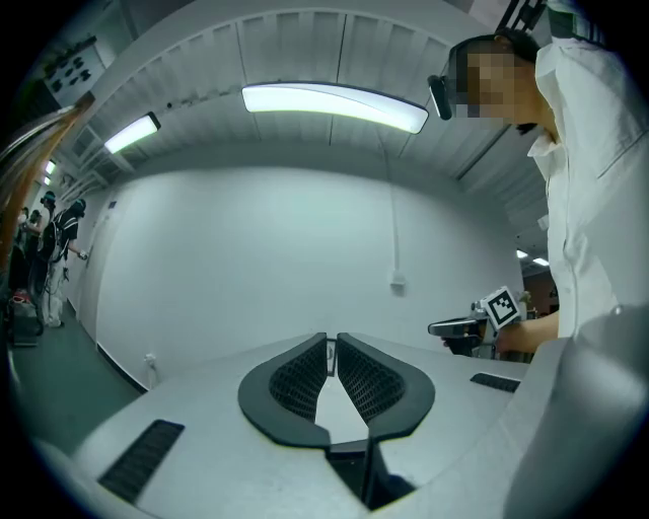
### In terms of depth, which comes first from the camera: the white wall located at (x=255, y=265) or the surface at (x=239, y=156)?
The white wall located at (x=255, y=265) is closer.

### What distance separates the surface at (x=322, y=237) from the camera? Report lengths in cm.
I'd say 101.2 centimeters.

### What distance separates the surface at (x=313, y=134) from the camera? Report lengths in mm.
Around 1204 millimeters.

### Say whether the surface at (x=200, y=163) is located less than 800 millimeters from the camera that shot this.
no

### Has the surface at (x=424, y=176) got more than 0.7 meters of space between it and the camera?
yes

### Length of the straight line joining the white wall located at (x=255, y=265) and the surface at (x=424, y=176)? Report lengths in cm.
Best guess: 171.6 centimeters.

